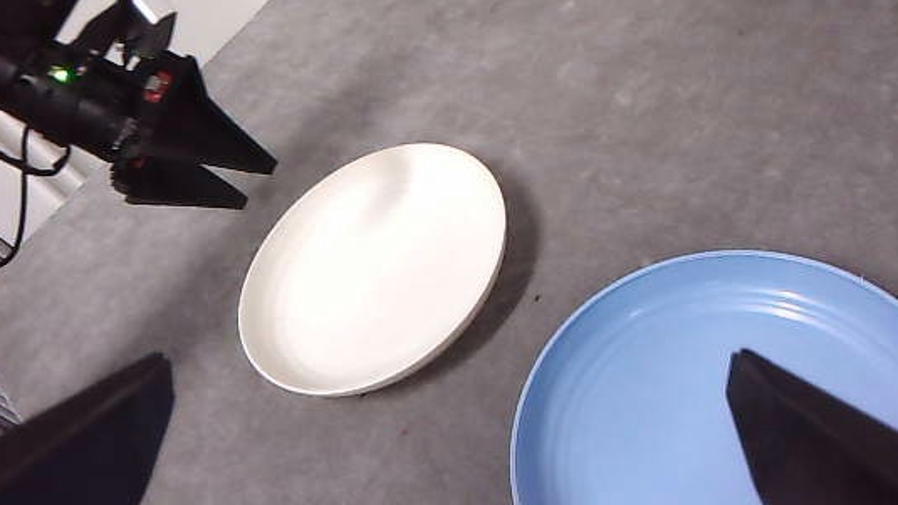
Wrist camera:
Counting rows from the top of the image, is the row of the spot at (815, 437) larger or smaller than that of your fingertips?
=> Larger
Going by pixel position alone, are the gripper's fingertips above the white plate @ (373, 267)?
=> No
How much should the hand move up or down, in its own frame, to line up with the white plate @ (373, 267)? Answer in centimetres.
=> 16.5 centimetres down
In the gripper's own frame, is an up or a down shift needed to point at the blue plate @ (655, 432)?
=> Down
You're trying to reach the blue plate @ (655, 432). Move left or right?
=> Right
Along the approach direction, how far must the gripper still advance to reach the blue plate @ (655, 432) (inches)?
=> 7.7 inches
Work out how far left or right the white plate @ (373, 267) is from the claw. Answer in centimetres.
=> 5.3 centimetres left
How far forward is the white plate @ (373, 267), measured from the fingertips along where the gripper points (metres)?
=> 0.365 metres
